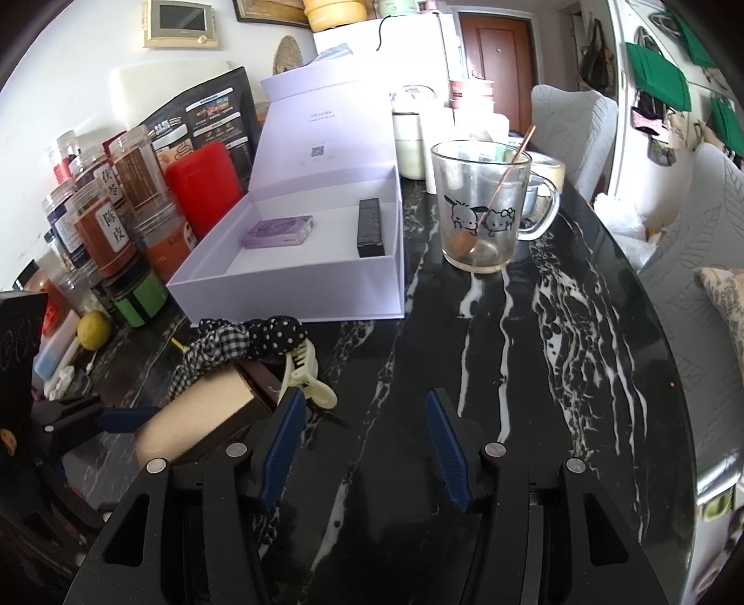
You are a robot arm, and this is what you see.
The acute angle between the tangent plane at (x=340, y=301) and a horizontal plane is 90 degrees.
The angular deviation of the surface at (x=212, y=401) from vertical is 88 degrees.
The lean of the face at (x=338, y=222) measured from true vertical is 89 degrees.
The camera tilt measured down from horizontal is 43 degrees.
